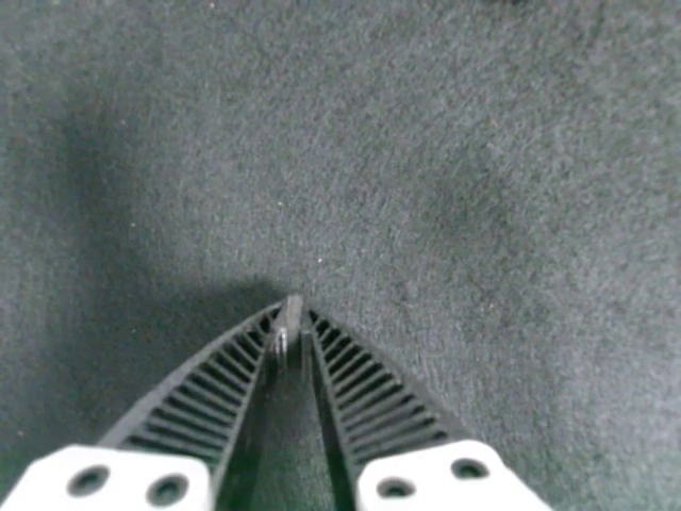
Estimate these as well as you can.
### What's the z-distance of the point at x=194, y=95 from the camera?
0.145 m.

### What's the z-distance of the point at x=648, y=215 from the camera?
0.123 m.

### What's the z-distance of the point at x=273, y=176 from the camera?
0.140 m.

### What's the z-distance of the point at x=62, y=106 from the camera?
0.153 m.

